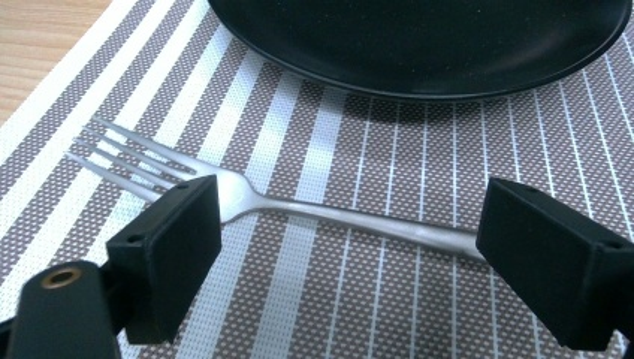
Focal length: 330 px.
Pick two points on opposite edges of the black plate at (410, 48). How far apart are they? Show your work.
True size ≈ 13.9 cm
Opposite edges: (256, 50), (606, 50)
Size in the image = 606 − 256 = 350 px
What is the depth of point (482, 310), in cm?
10.5
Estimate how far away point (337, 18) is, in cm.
17.4
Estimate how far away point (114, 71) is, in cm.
16.3
